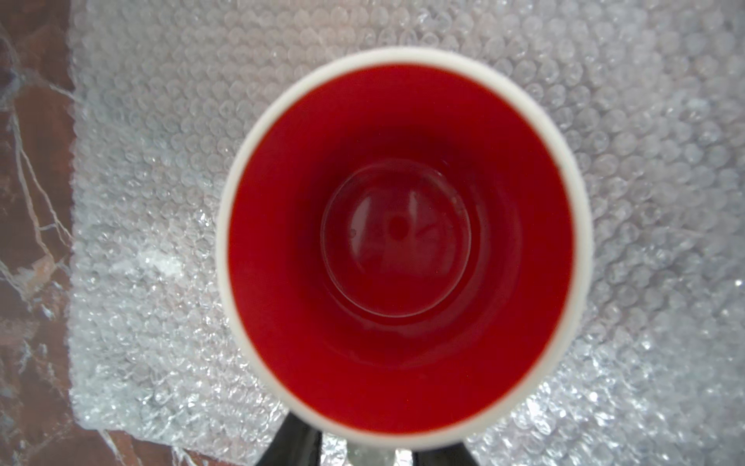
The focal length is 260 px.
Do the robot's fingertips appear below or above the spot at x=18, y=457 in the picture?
above
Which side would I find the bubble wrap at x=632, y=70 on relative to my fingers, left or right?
right
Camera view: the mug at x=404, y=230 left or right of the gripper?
right
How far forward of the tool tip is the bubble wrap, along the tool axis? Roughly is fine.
8 centimetres
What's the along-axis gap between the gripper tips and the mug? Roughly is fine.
6 centimetres
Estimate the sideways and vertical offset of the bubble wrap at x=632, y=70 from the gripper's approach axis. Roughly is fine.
13 centimetres right, 10 centimetres up
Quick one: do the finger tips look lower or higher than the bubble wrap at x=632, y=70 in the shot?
lower
